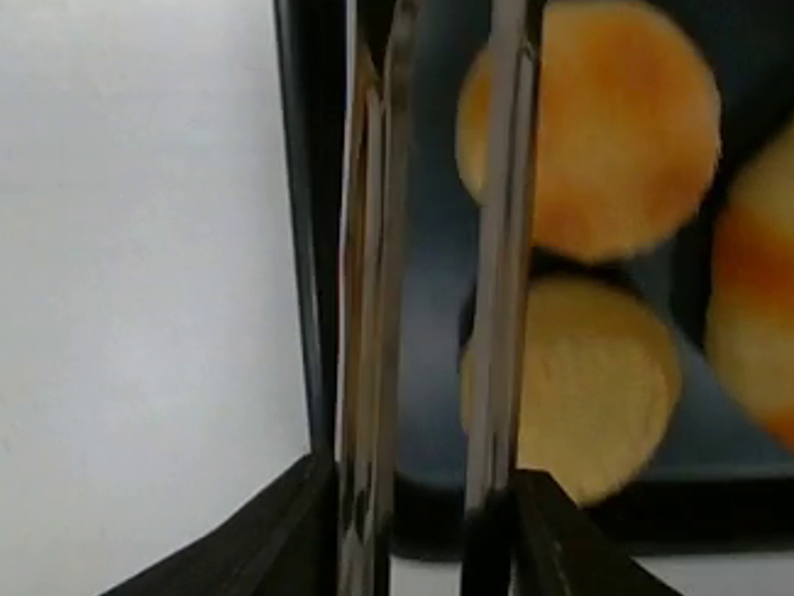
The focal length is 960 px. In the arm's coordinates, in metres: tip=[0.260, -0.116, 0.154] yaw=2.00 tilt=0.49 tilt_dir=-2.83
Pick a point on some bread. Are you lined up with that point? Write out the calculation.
Bread: at (594, 120)
Going straight down, the gripper lands at: (412, 244)
Gap right in the image ≈ 0.044 m
Gap up in the image ≈ 0.040 m
Image right, in the arm's axes = (cos(yaw), sin(yaw)) = (cos(2.00), sin(2.00)) = (-0.416, 0.909)
Image up, in the arm's axes = (-sin(yaw), cos(yaw)) = (-0.909, -0.416)
Move = gap right * image right + gap up * image up = 0.044 * (-0.416, 0.909) + 0.040 * (-0.909, -0.416) = (-0.055, 0.023) m
Goal = tip + move = (0.260, -0.116) + (-0.055, 0.023) = (0.205, -0.093) m
Distance to move = sqrt((-0.055)^2 + 0.023^2) = 0.060 m
Lined up (within 0.02 m)? 0.060 >= 0.02, so no
